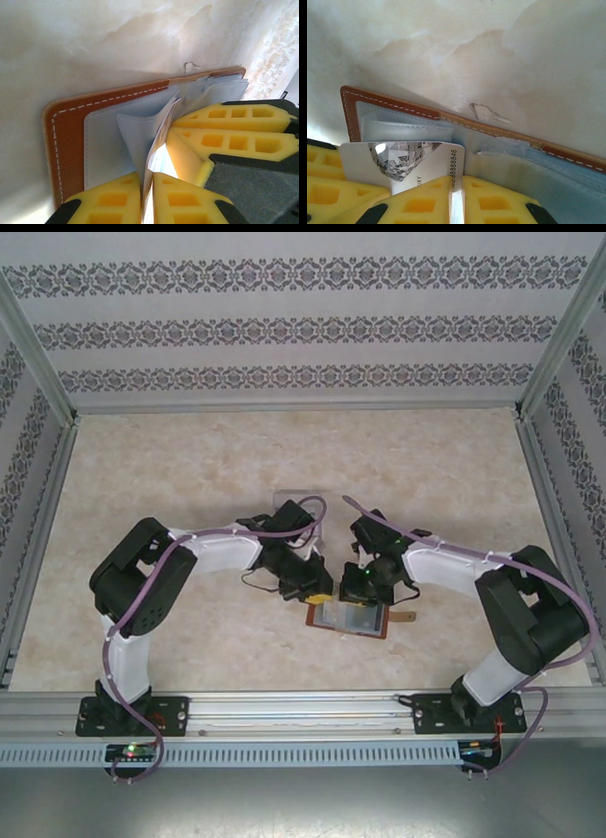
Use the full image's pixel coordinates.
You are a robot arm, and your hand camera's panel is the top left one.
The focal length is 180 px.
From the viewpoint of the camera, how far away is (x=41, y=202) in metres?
0.08

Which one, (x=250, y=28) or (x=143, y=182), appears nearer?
(x=143, y=182)

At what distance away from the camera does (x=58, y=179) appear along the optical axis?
0.234ft

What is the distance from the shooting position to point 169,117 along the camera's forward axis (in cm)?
10.1

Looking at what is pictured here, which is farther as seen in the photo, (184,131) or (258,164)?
(184,131)

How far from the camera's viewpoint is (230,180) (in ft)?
0.26

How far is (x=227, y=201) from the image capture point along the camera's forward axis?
6.2 centimetres

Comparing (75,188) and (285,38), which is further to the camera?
(285,38)

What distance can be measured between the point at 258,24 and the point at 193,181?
0.13 meters

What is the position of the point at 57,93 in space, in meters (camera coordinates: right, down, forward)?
(-0.028, -0.006, 0.057)

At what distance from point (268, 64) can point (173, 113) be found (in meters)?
0.18

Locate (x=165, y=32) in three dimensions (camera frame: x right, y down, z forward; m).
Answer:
(0.008, -0.033, 0.075)

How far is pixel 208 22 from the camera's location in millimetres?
92

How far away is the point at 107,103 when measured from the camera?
0.07m

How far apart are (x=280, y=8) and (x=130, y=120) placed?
0.16 meters

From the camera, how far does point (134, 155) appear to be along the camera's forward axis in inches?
3.25

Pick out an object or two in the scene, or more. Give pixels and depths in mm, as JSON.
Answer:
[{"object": "card holder", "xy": [70, 126], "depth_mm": 64}]
